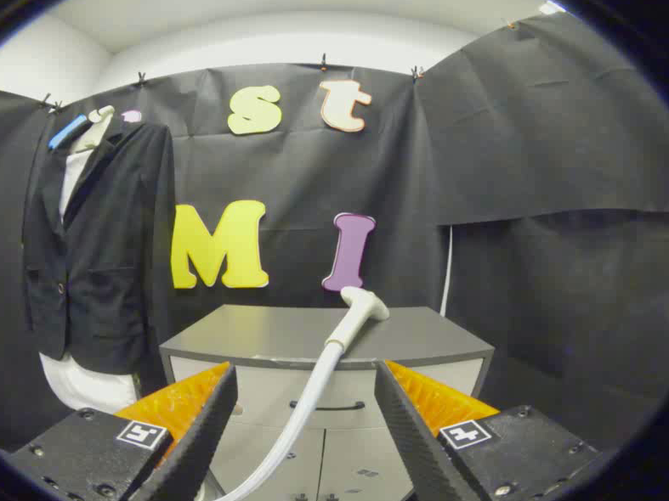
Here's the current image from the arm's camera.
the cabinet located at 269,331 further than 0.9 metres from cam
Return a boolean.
False
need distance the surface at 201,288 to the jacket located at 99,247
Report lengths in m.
Around 0.474 metres
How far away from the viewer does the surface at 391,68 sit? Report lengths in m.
Around 0.889 metres
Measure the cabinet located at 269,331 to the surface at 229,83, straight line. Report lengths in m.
Around 1.053 metres
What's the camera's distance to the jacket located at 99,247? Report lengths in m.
Around 0.382 metres
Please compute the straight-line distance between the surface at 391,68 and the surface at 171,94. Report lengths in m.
Around 0.934 metres
